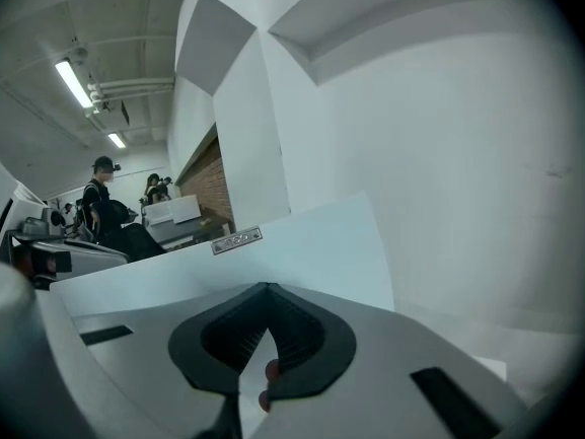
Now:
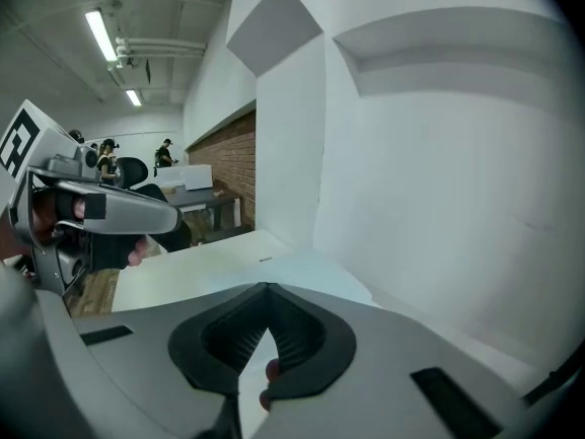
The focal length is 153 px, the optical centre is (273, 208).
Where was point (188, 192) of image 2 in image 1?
[176, 225]
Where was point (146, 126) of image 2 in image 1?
[134, 166]
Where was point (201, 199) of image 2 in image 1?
[188, 231]
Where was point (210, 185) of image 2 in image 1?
[198, 214]
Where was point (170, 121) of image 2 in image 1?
[157, 158]
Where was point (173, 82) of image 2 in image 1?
[152, 120]
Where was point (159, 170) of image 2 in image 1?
[147, 208]
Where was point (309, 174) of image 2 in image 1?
[273, 183]
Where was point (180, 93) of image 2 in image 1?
[161, 129]
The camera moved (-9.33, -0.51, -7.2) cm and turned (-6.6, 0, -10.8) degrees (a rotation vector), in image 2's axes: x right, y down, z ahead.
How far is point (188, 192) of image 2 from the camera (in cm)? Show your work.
Same point in image 1: (176, 225)
Lens distortion: too large to triangulate
Estimated depth ~ 149.3 cm
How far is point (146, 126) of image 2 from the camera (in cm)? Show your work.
Same point in image 1: (134, 166)
Lens distortion: too large to triangulate
Estimated depth ~ 389.4 cm
